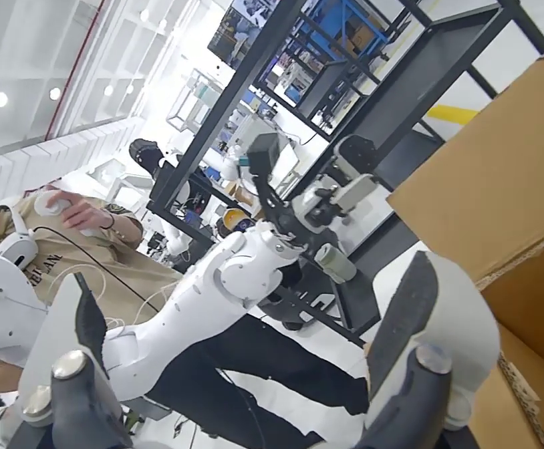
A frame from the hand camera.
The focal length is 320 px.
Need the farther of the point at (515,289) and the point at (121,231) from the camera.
point at (121,231)

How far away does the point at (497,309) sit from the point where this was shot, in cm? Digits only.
31.5

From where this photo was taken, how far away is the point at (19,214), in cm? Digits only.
85.8

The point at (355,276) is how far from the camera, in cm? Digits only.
104.4

